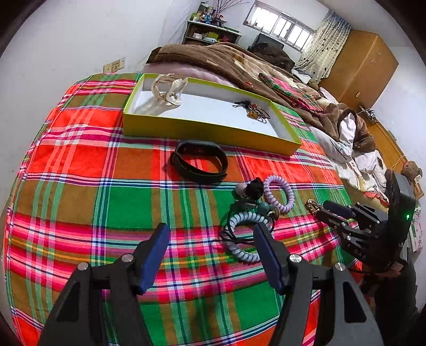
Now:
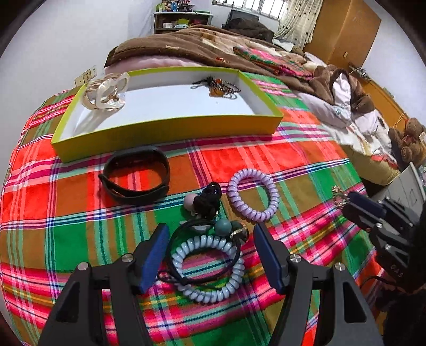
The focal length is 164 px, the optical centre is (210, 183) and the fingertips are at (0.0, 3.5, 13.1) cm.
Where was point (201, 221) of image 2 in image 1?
[249, 201]
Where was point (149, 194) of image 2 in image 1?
[215, 176]
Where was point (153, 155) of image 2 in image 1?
[214, 150]
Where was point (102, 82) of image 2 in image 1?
[174, 80]
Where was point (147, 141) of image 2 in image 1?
[205, 138]
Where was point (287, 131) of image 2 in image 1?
[300, 156]
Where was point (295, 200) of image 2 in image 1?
[303, 204]
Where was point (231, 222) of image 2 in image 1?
[269, 205]
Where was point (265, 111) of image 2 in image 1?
[288, 138]
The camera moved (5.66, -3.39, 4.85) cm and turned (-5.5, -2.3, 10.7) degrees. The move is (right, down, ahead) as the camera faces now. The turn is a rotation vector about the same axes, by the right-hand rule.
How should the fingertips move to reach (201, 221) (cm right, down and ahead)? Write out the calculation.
Same point in image 1: (249, 201)
Lens distortion: small
Without the rotation = (249, 201) rotated by (5.5, 2.3, -10.7) degrees = (257, 177)
Disparity in x = 257 - 201 = 56 px
Pixels from centre = 257 - 210 = 47 px
Depth = (focal length × move right - pixels from centre × move ahead) / disparity = (164 × 5.66 - 47 × 4.85) / 56 = (928.24 - 227.95) / 56 = 700.29 / 56 = 12.5 cm
Right of the camera = (x - centre x) × depth / focal length = (201 - 210) × 12.5 / 164 = -0.7 cm
Down from the camera = (y - centre y) × depth / focal length = (221 - 183) × 12.5 / 164 = 2.9 cm
Offset = (right, down, depth) - fingertips = (-0.7, 2.9, 12.5) - (0.0, 3.5, 13.1) = (-0.7, -0.6, -0.6) cm
Would closing now pinch that exact spot? yes
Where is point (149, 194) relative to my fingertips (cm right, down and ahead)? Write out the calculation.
Same point in image 1: (215, 176)
Lens distortion: small
Without the rotation = (215, 176) rotated by (5.5, 2.3, -10.7) degrees = (219, 159)
Disparity in x = 219 - 149 = 70 px
Pixels from centre = 219 - 210 = 9 px
Depth = (focal length × move right - pixels from centre × move ahead) / disparity = (164 × 5.66 - 9 × 4.85) / 70 = (928.24 - 43.65) / 70 = 884.59 / 70 = 12.6 cm
Right of the camera ≈ -4.9 cm
Down from the camera ≈ 0.9 cm
Offset = (right, down, depth) - fingertips = (-4.9, 0.9, 12.6) - (0.0, 3.5, 13.1) = (-4.9, -2.6, -0.5) cm
Would closing now pinch that exact spot? no
